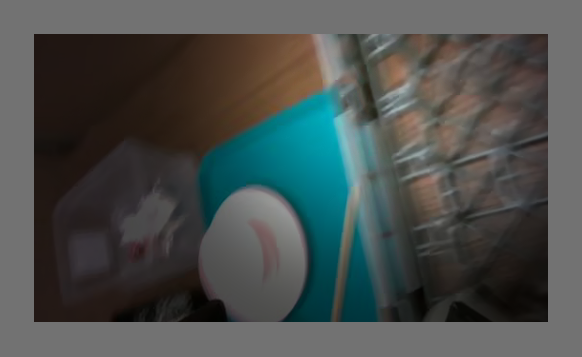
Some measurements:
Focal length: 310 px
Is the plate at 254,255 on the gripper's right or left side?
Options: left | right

left

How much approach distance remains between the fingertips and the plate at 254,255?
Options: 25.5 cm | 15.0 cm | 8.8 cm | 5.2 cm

25.5 cm

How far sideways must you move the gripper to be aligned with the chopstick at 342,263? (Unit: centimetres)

right by 0.8 cm

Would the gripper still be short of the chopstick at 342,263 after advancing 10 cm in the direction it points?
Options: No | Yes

Yes

